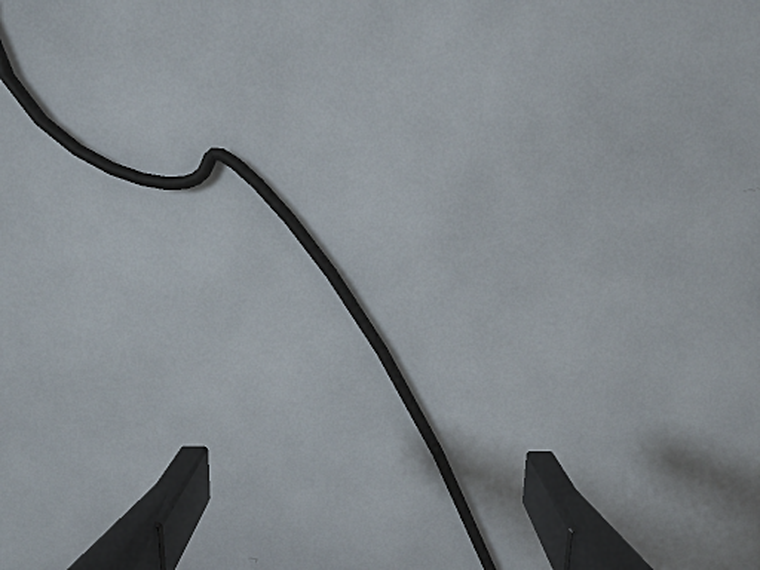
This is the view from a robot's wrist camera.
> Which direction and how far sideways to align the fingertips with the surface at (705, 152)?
Roughly 9.8 cm right for the surface at (705, 152).
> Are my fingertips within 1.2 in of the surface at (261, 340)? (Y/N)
N
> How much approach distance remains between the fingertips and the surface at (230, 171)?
Roughly 5.9 cm.
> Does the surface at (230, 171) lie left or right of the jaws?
From what I can see, left.
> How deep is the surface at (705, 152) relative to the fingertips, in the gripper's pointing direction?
5.5 cm along the approach axis.
